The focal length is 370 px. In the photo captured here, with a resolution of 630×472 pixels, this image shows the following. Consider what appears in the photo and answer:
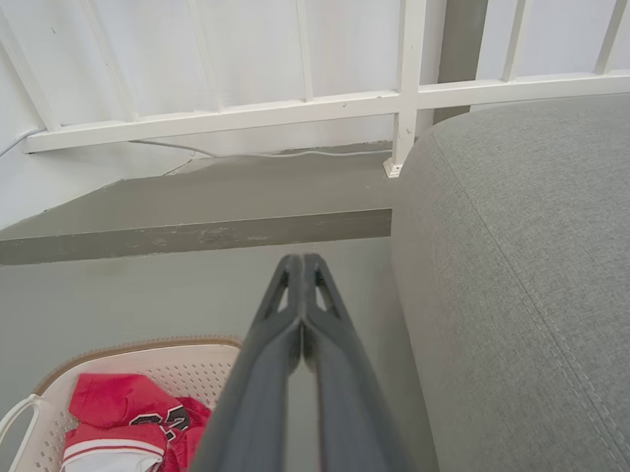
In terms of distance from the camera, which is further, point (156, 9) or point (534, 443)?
point (156, 9)

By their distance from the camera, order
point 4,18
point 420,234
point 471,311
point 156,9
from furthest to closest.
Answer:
point 156,9 → point 4,18 → point 420,234 → point 471,311

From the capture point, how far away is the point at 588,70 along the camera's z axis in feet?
2.646

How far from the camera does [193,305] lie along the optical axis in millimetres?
686

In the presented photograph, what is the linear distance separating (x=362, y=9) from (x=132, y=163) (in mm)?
716

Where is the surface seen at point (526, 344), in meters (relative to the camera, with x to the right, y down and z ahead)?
(0.131, 0.068, 0.233)

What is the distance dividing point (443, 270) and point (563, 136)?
0.573 feet

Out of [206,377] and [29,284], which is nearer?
[206,377]

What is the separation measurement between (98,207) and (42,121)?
22.7 centimetres

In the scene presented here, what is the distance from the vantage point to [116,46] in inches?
32.82

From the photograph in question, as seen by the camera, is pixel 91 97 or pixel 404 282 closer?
pixel 404 282

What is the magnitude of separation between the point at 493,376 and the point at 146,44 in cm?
101.1

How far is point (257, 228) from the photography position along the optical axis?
2.559 feet

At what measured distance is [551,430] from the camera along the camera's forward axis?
0.654 ft

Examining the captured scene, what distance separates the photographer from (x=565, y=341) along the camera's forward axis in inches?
8.54

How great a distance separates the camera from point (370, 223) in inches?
30.64

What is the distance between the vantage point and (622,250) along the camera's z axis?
0.240 m

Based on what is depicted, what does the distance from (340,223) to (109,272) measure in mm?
525

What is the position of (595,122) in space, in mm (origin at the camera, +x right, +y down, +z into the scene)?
(272, -110, 363)

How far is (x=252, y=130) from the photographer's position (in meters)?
0.997

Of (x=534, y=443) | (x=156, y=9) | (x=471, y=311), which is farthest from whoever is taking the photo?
(x=156, y=9)

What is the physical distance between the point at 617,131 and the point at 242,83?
830mm

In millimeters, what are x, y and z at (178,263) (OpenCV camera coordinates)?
(-302, 62, 784)
